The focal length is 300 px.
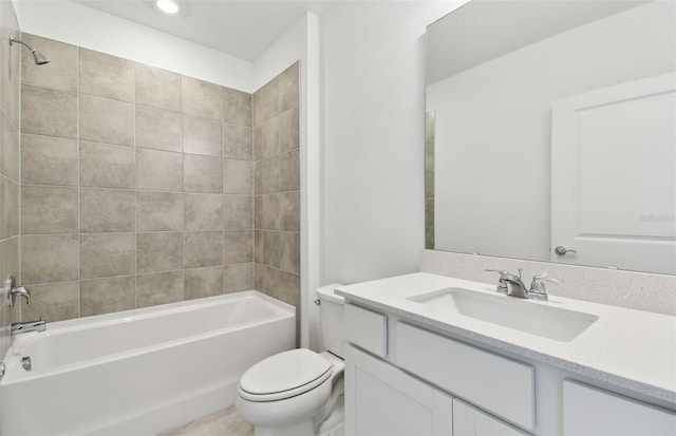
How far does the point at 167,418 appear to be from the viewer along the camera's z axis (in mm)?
1661

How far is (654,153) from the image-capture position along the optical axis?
34.2 inches

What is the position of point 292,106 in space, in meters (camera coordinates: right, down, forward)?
(-0.34, -0.82, 2.23)

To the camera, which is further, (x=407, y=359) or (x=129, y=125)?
(x=129, y=125)

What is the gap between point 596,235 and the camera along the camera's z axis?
0.98 m

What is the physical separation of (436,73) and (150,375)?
2.12 meters

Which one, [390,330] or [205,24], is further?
[205,24]

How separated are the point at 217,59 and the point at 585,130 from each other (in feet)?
8.50

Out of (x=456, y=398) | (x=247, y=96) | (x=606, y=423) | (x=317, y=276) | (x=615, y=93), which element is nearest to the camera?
(x=606, y=423)

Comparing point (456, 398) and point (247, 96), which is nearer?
point (456, 398)

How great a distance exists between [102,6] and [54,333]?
2.09 metres

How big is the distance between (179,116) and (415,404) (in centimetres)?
244

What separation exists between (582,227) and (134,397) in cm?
216

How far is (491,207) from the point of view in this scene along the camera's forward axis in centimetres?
125

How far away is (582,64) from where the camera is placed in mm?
1003

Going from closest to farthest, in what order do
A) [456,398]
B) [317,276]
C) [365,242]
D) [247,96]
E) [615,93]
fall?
[456,398] < [615,93] < [365,242] < [317,276] < [247,96]

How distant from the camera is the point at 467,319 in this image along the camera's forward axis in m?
0.81

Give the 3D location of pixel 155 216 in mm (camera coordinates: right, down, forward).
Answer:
(-1350, -8, 2252)

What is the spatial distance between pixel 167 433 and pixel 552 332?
192 cm

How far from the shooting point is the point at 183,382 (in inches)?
67.7

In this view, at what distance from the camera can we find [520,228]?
1.16 metres

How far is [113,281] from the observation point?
209cm

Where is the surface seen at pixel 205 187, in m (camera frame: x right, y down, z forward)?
(-1.07, -0.25, 2.45)
